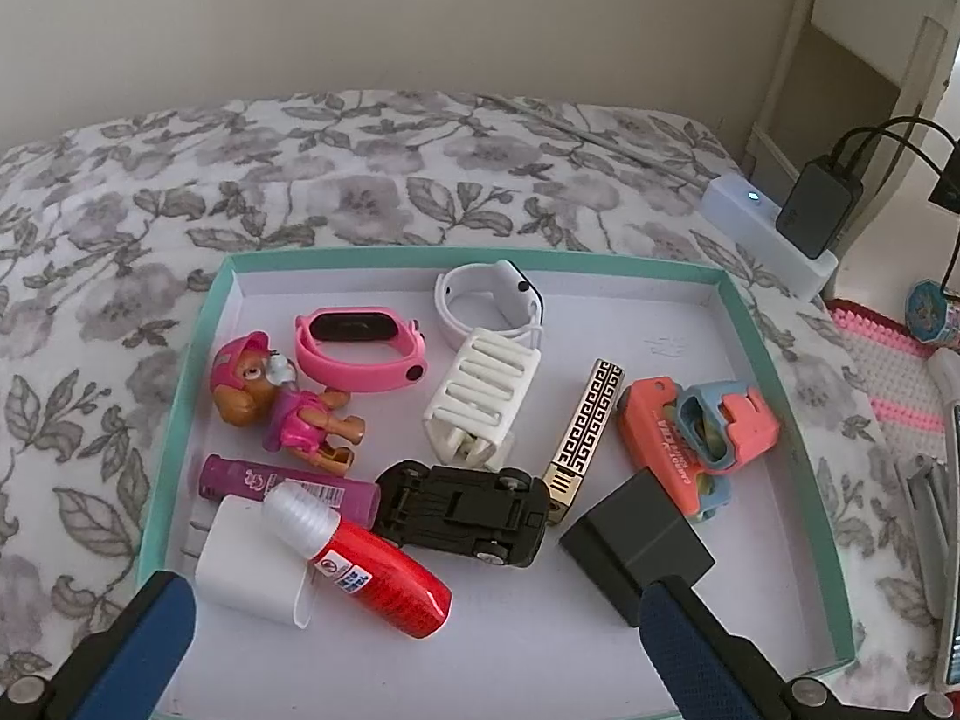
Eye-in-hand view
Relative to the black toy car, the white charger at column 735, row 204 is on the right in the image.
versus the white charger, the red bottle in camera depth: closer
The red bottle, when compared with the white charger in the photo, sits on the left.
Compared with the black toy car, the white charger is, in distance from the camera, farther.
